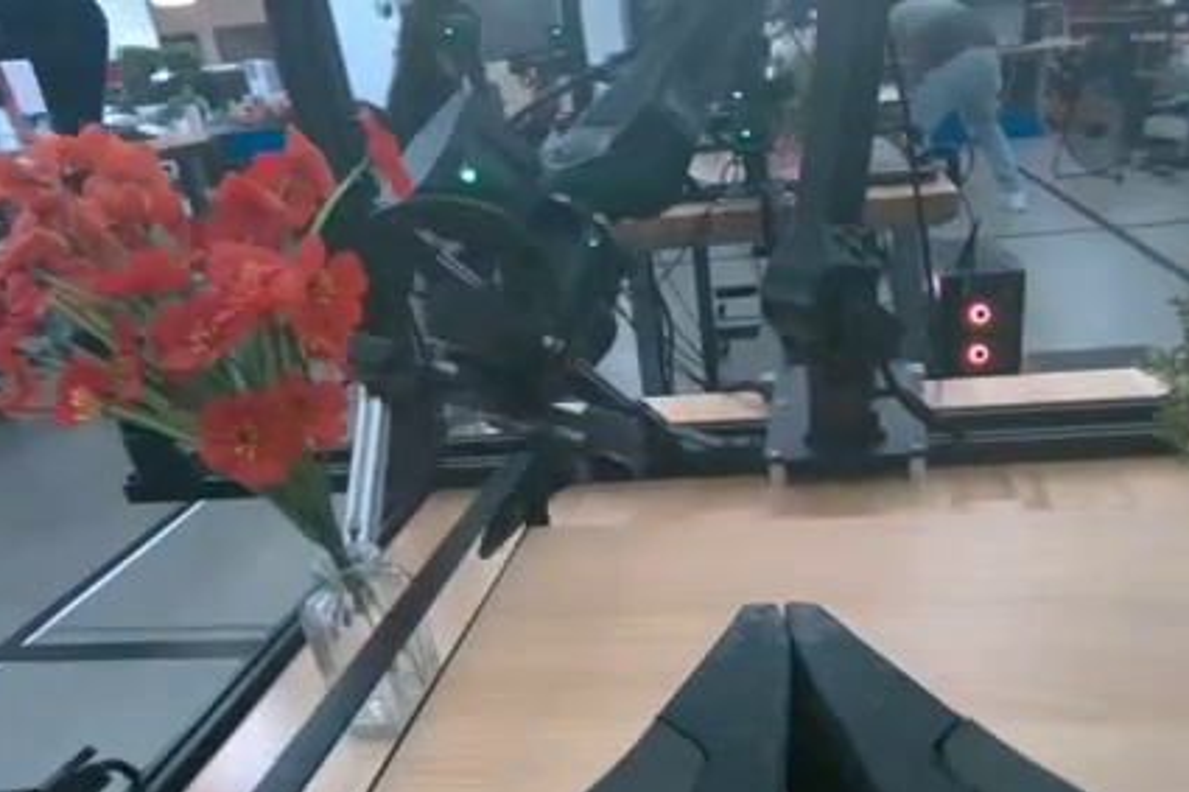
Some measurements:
How wide is the orange bloom @ (253, 446) where the fingers would close on it?
Close to 4 cm.
If I'm looking through this camera, how far away is the orange bloom @ (253, 446)?
I'd say 34 cm.
